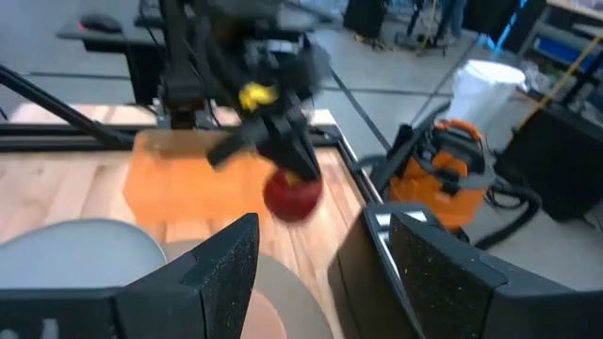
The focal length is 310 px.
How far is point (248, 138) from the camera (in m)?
0.254
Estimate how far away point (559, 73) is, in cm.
370.6
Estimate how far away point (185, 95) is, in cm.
58.1
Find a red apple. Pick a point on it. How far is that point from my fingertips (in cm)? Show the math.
Where the fingertips would meet: pixel (329, 223), depth ≈ 10.9 cm
Red apple: pixel (292, 196), depth ≈ 35.4 cm
Ahead = object depth − fingertip depth = 35.4 − 10.9 = 24.5 cm
Right of the fingertips ≈ -1.9 cm
Down from the fingertips ≈ 1.0 cm
Distance = √(ahead² + right² + down²) = √(24.5² + (-1.9)² + 1.0²) = 24.6 cm
